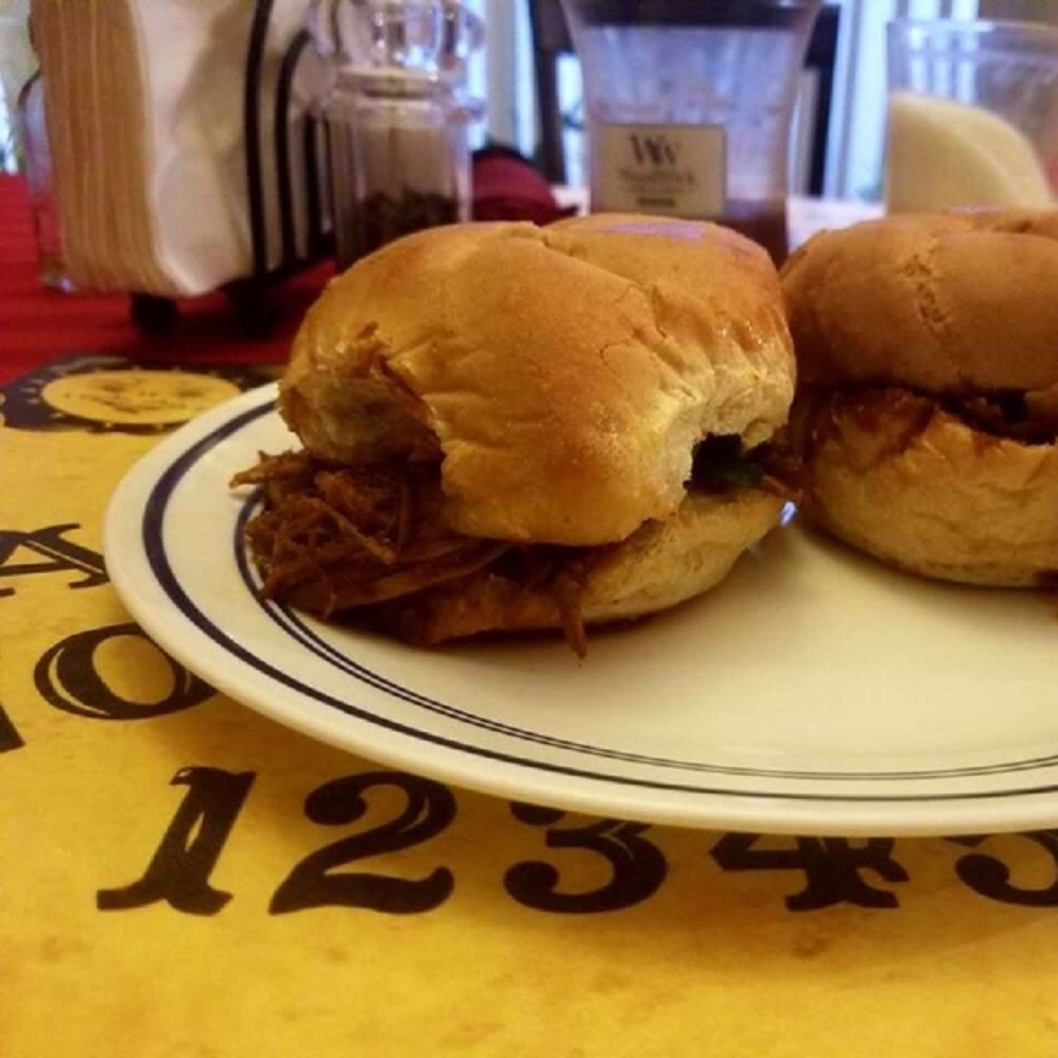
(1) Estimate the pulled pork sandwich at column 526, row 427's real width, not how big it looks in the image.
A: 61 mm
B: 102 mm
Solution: B
